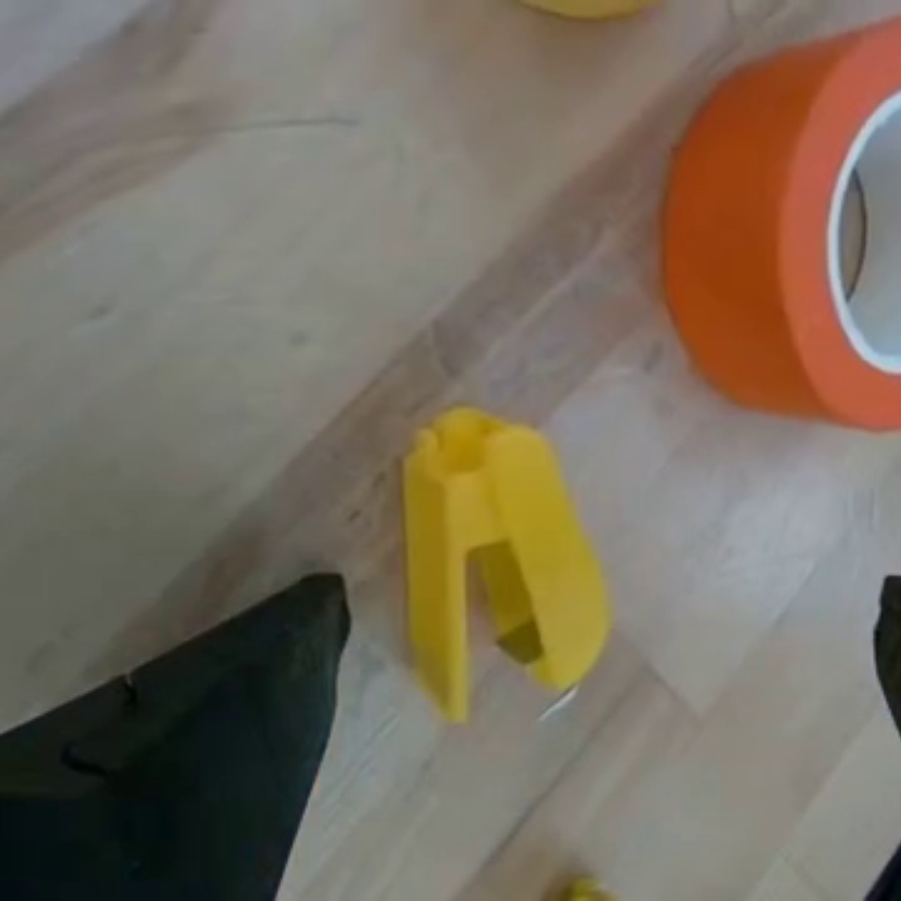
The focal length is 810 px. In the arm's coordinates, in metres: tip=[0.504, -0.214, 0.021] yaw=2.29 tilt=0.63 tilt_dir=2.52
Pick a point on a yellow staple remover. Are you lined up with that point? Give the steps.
Yellow staple remover: pixel (499, 574)
Going straight down, the gripper lands at: (598, 599)
Gap right in the image ≈ -0.012 m
Gap up in the image ≈ 0.004 m
Image right, in the arm's axes = (cos(yaw), sin(yaw)) = (cos(2.29), sin(2.29)) = (-0.659, 0.752)
Image up, in the arm's axes = (-sin(yaw), cos(yaw)) = (-0.752, -0.659)
Move = gap right × image right + gap up × image up = -0.012 × (-0.659, 0.752) + 0.004 × (-0.752, -0.659) = (0.005, -0.012) m
Target = tip + move = (0.504, -0.214) + (0.005, -0.012) = (0.509, -0.226) m
Length of the move = √(0.005² + (-0.012)²) = 0.013 m
Lined up (within 0.02 m)? 0.013 < 0.02, so yes
